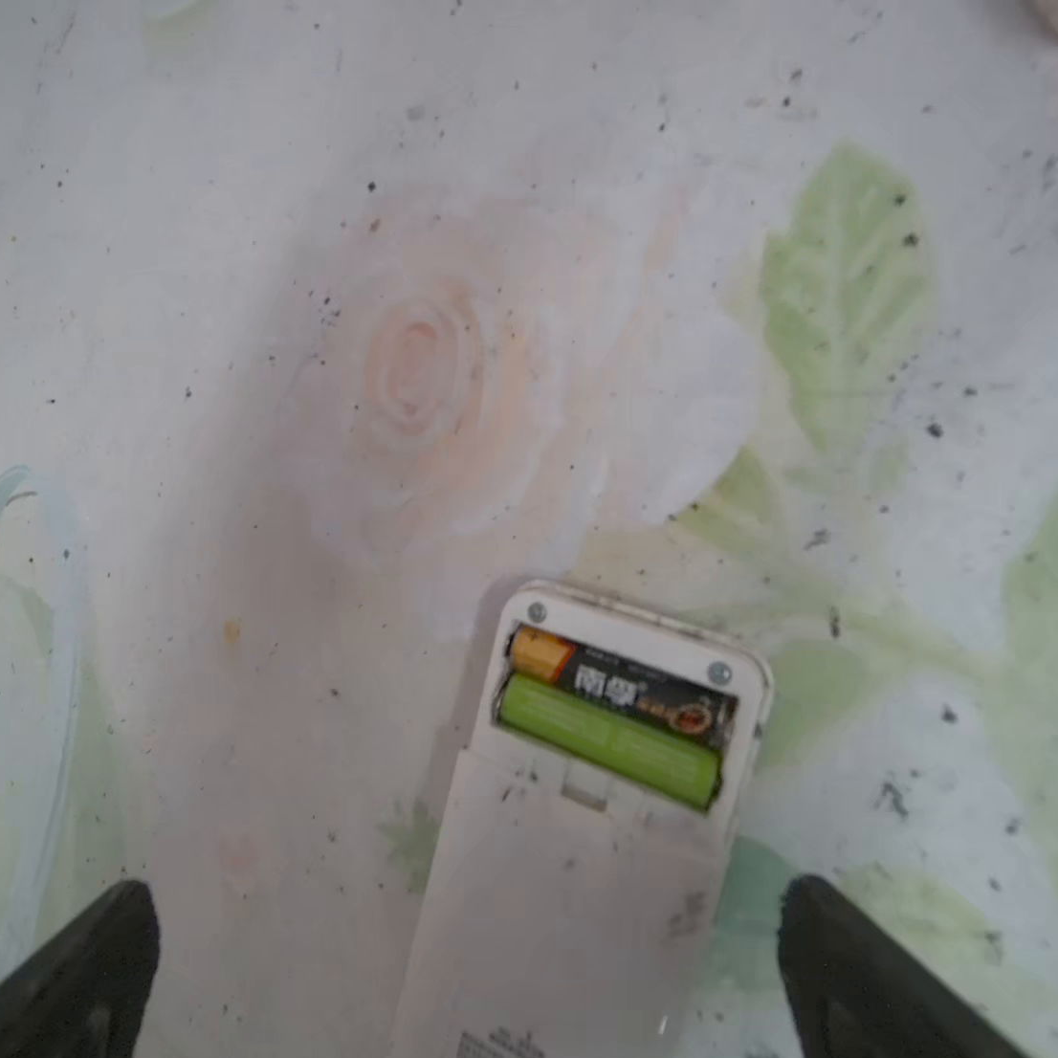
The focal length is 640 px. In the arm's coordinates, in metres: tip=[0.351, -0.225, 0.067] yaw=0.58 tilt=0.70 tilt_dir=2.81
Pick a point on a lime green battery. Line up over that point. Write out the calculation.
Lime green battery: at (610, 744)
Where the gripper would land: (556, 834)
Offset right in the picture ≈ 0.012 m
Offset up in the picture ≈ 0.018 m
Picture right, in the arm's axes = (cos(yaw), sin(yaw)) = (cos(0.58), sin(0.58)) = (0.836, 0.548)
Picture up, in the arm's axes = (-sin(yaw), cos(yaw)) = (-0.548, 0.836)
Move = offset right × picture right + offset up × picture up = 0.012 × (0.836, 0.548) + 0.018 × (-0.548, 0.836) = (0.000, 0.022) m
Goal = tip + move = (0.351, -0.225) + (0.000, 0.022) = (0.351, -0.203) m
Distance to move = √(0.000² + 0.022²) = 0.022 m
Lined up to begin with (within 0.02 m)? 0.022 ≥ 0.02, so no
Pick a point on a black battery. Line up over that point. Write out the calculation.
Black battery: at (644, 685)
Where the gripper would land: (556, 834)
Offset right in the picture ≈ 0.017 m
Offset up in the picture ≈ 0.028 m
Picture right, in the arm's axes = (cos(yaw), sin(yaw)) = (cos(0.58), sin(0.58)) = (0.836, 0.548)
Picture up, in the arm's axes = (-sin(yaw), cos(yaw)) = (-0.548, 0.836)
Move = offset right × picture right + offset up × picture up = 0.017 × (0.836, 0.548) + 0.028 × (-0.548, 0.836) = (-0.001, 0.033) m
Goal = tip + move = (0.351, -0.225) + (-0.001, 0.033) = (0.350, -0.192) m
Distance to move = √((-0.001)² + 0.033²) = 0.033 m
Lined up to begin with (within 0.02 m)? 0.033 ≥ 0.02, so no
